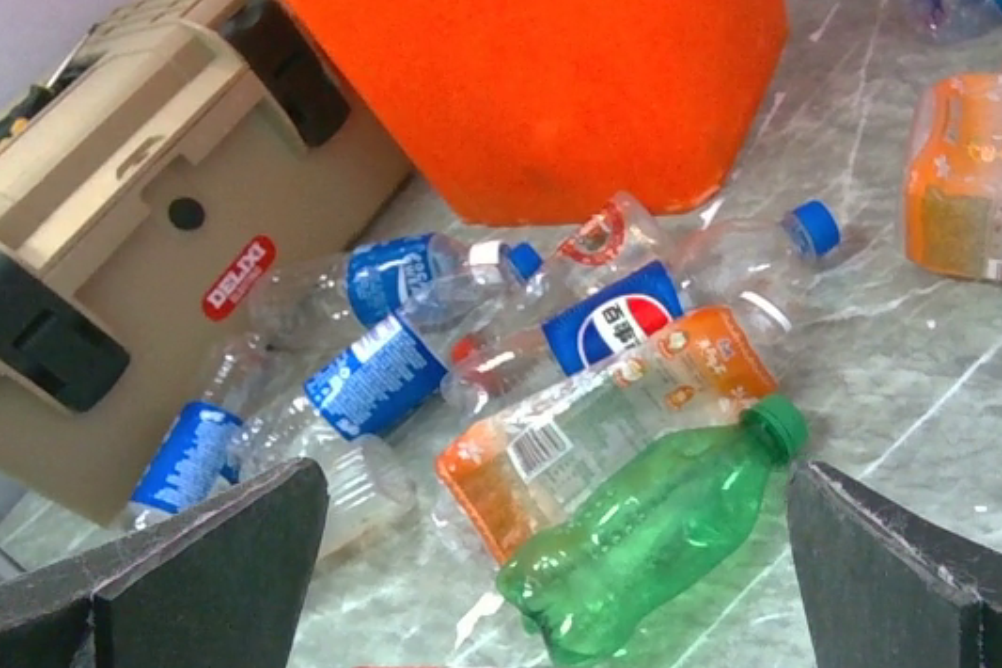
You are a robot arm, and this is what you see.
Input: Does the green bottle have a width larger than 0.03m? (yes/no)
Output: yes
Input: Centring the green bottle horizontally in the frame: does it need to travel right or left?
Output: left
